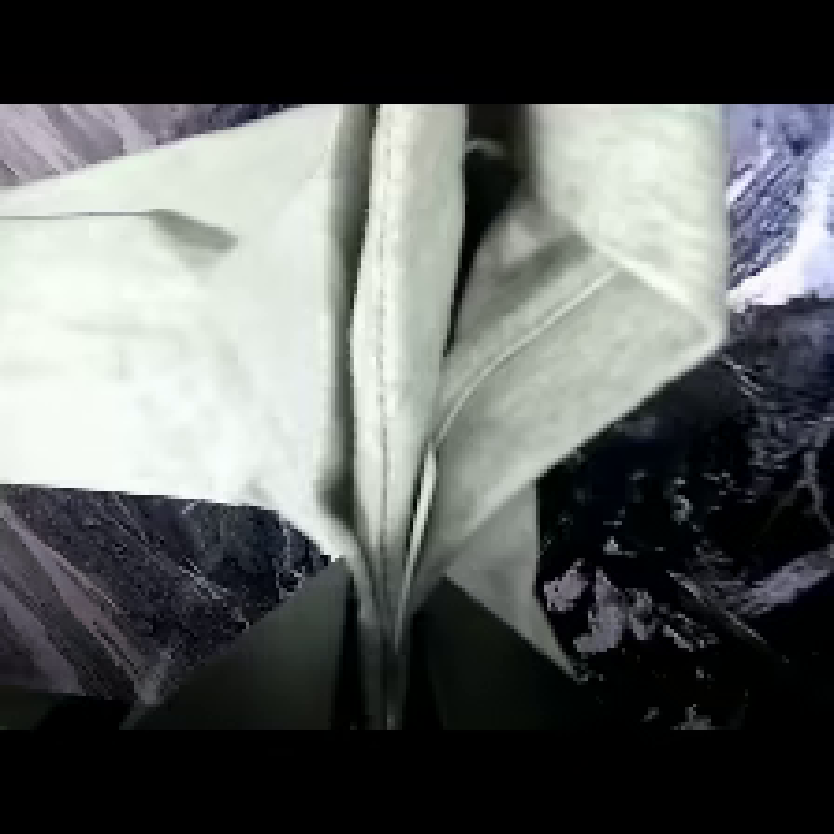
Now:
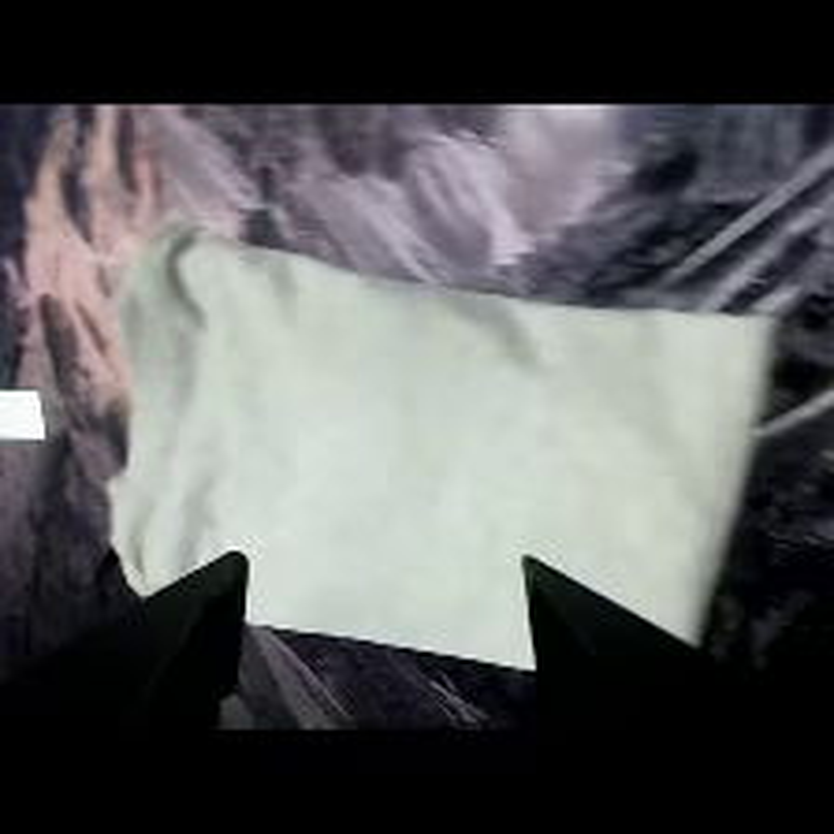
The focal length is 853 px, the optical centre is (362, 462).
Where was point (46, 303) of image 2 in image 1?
out of view
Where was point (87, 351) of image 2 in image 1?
out of view
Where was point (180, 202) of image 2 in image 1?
out of view
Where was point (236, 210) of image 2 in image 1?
out of view
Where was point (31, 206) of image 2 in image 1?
out of view
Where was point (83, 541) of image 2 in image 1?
out of view
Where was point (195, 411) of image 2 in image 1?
out of view
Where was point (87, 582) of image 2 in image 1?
out of view
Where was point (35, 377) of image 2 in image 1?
out of view
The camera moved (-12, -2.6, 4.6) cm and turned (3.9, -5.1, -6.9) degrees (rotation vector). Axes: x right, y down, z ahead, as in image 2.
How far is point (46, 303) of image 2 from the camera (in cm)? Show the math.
In image 1: out of view, so can't triangulate
Depth by eye ≈ 56.8 cm
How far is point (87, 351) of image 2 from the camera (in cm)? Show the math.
In image 1: out of view, so can't triangulate
Depth by eye ≈ 55.8 cm
